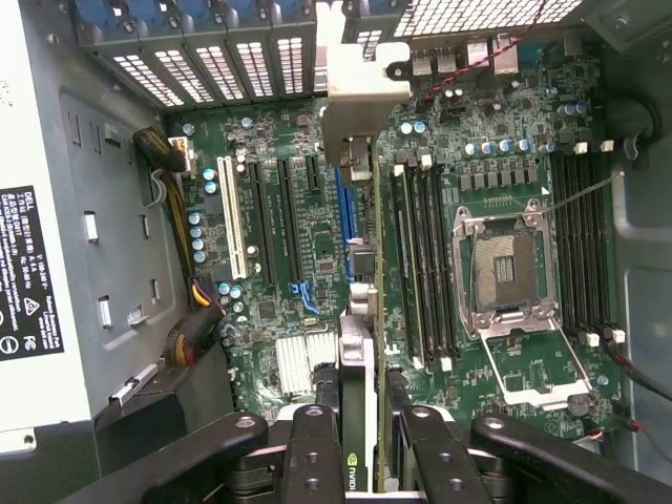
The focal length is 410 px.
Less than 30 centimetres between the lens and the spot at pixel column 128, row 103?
Yes
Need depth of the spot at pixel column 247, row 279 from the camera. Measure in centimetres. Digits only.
30.5
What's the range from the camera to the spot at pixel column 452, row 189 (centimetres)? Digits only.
31.0
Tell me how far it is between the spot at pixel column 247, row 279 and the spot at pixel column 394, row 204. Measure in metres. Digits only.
0.122
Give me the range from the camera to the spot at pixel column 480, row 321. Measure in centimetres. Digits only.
31.3
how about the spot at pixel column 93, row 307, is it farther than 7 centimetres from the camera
Yes
